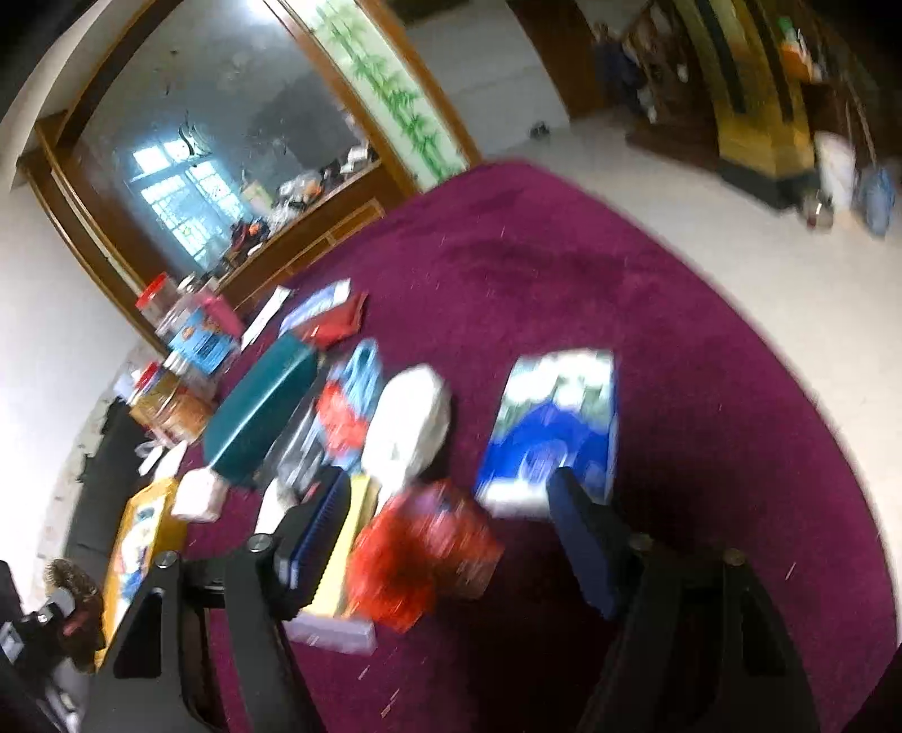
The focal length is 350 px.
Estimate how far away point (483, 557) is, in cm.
13.3
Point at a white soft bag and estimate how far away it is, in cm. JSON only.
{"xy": [408, 428], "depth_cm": 16.8}
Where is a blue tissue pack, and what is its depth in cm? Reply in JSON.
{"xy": [555, 428], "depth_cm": 14.1}
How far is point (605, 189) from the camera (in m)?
1.855
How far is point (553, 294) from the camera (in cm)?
23.7
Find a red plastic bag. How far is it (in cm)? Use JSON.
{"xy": [417, 553], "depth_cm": 12.9}
